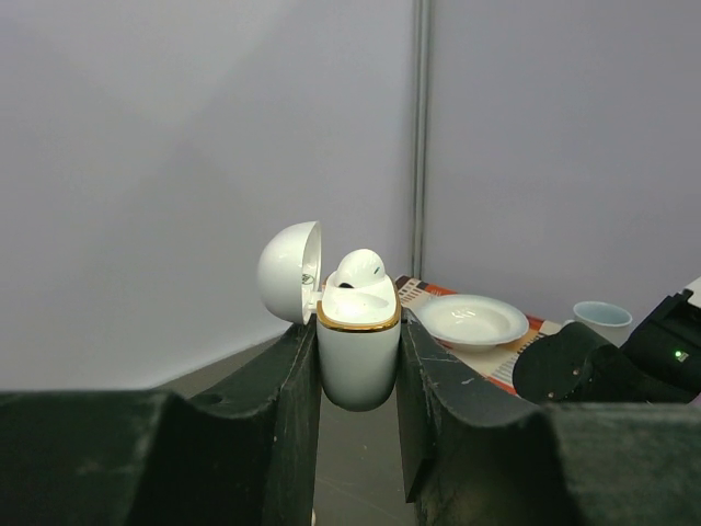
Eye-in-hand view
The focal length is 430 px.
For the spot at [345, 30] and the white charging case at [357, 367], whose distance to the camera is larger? the spot at [345, 30]
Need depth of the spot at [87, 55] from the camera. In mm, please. 547 mm
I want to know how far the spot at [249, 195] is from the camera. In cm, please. 75.9 cm
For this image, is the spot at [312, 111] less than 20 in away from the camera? no
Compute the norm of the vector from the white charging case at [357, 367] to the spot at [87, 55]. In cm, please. 63.4 cm
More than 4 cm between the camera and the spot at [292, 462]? yes
